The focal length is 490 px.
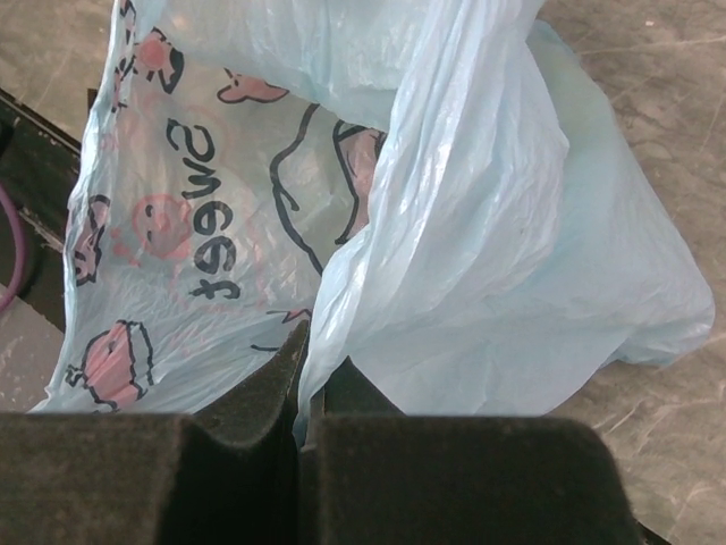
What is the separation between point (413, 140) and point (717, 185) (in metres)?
0.266

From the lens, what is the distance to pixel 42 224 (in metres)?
0.364

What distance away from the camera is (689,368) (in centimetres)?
29.2

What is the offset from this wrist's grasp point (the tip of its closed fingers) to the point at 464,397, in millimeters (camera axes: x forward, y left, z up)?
(69, -58, -37)

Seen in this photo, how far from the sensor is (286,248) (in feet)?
0.938

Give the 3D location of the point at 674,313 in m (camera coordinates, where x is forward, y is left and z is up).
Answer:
(0.224, -0.137, -0.018)

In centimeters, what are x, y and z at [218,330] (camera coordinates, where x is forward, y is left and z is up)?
(24.1, 7.2, -2.9)

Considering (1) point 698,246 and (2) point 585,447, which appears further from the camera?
(1) point 698,246

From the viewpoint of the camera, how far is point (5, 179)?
0.371m

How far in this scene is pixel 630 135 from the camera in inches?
11.71

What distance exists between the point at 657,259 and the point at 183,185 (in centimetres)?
23.1

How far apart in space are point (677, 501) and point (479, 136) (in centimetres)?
29.0

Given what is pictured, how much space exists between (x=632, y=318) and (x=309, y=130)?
0.678ft

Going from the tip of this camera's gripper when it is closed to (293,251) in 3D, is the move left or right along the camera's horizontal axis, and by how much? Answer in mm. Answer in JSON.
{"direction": "left", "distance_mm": 27}

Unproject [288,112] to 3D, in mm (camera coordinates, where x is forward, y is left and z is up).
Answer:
(303, 47, 99)

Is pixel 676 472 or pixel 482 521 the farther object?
pixel 676 472

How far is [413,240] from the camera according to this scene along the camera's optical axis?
10.4 cm

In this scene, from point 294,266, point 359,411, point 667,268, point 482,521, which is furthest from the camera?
point 294,266

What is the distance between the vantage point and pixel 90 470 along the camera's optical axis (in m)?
0.030

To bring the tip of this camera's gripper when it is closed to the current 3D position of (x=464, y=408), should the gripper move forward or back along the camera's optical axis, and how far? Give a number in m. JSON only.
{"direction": "forward", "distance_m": 0.070}

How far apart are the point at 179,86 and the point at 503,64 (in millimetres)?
202

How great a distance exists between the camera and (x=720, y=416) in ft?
0.949

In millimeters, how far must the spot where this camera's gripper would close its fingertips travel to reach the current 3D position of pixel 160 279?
120

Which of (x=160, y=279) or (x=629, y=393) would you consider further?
(x=629, y=393)

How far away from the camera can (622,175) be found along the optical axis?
0.221m

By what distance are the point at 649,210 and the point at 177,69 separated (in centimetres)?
24.2

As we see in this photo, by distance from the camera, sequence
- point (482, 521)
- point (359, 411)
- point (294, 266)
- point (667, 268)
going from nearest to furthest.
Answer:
point (482, 521) < point (359, 411) < point (667, 268) < point (294, 266)
